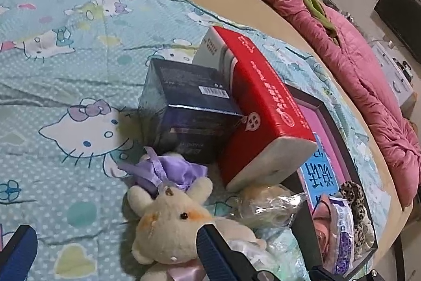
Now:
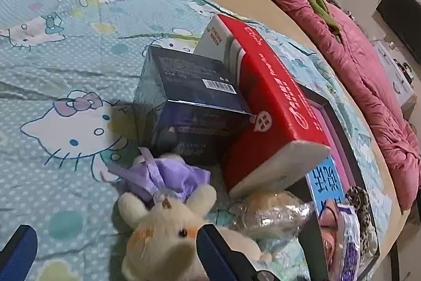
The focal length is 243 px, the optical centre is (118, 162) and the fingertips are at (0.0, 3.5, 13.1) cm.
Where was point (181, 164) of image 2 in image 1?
[181, 160]
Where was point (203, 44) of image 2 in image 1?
[200, 53]
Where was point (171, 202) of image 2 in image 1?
[173, 191]
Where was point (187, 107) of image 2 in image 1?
[185, 110]
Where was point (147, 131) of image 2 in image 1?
[151, 133]
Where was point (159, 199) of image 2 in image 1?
[163, 189]
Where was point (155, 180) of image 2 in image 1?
[159, 174]
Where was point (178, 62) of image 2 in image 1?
[177, 72]
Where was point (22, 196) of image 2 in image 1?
[43, 189]
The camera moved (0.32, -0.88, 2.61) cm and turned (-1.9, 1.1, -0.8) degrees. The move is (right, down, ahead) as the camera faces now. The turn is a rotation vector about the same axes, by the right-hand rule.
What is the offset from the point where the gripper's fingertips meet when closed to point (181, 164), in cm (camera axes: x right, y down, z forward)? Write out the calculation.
In image 1: (181, 160)
Lens distortion: small
Corrected for the turn = (181, 160) rotated by (1.9, -1.1, 0.8) degrees = (176, 153)
Parallax in y = 153 - 164 = -11 px
Pixels from centre = 153 - 162 = -9 px
Depth = (focal length * move down - pixels from centre * move ahead) / parallax = (243 * (-0.88) - (-9) * 2.61) / (-11) = (-213.84 - (-23.49)) / (-11) = -190.35 / (-11) = 17.3 cm
Right of the camera = (x - centre x) * depth / focal length = (181 - 118) * 17.3 / 243 = 4.5 cm
Down from the camera = (y - centre y) * depth / focal length = (164 - 162) * 17.3 / 243 = 0.1 cm
Offset = (right, down, depth) - fingertips = (4.5, 0.1, 17.3) - (0.0, 3.5, 13.1) = (4.5, -3.4, 4.2) cm
Between the fingers? no
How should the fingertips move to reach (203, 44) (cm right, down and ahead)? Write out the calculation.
In image 1: (200, 53)
Lens distortion: too large to triangulate
Depth by eye ~ 24.3 cm
Right of the camera ~ 9.7 cm
Down from the camera ~ -13.7 cm
Offset = (right, down, depth) - fingertips = (9.7, -13.7, 24.3) - (0.0, 3.5, 13.1) = (9.7, -17.2, 11.2) cm
Between the fingers? no
